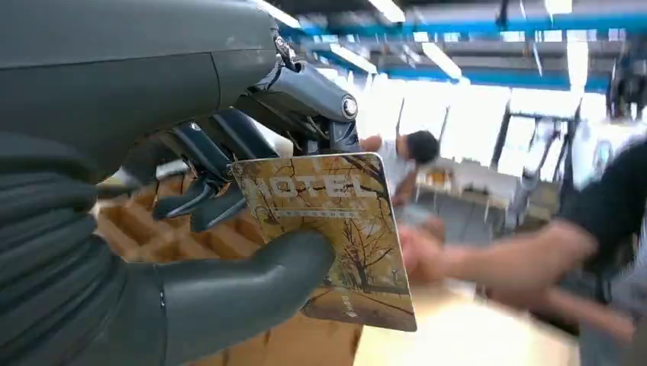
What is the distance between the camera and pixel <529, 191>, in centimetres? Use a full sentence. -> From where the picture was taken, pixel <529, 191> is about 170.1 centimetres away.
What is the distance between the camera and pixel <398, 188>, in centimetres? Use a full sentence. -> From where the picture was taken, pixel <398, 188> is about 190.5 centimetres away.
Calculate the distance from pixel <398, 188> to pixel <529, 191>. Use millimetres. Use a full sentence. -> Taking depth into account, pixel <398, 188> and pixel <529, 191> are 675 millimetres apart.
